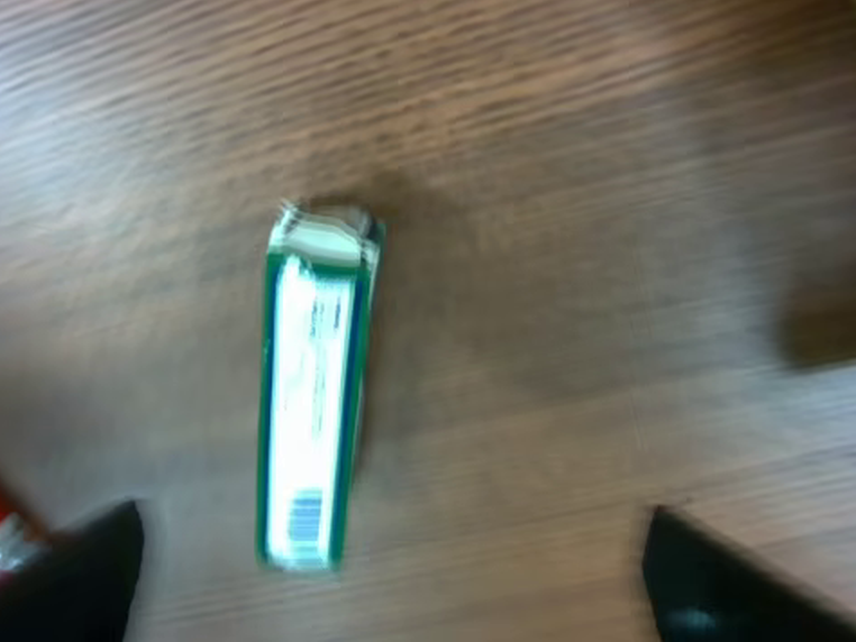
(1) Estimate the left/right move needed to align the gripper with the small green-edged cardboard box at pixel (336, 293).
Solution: left by 1.3cm
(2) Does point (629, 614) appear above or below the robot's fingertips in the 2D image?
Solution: below
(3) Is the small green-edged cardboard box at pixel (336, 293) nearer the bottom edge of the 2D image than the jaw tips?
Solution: no
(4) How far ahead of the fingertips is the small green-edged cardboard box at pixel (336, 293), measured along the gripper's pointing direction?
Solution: approximately 5.5cm
